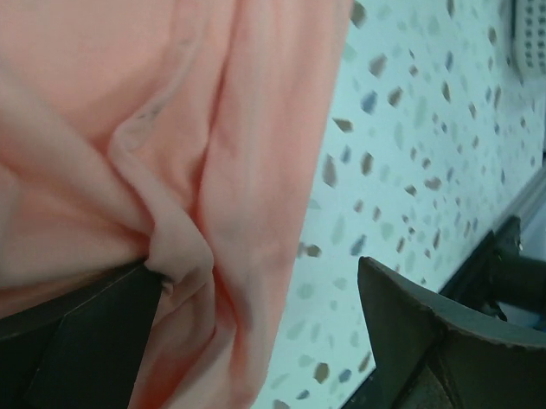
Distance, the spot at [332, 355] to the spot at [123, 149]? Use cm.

20.9 centimeters or so.

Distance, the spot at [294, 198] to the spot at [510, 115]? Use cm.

37.0 centimeters or so.

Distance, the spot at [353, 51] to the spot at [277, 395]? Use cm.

22.8 centimeters or so.

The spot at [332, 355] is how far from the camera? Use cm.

25.1 centimeters from the camera.

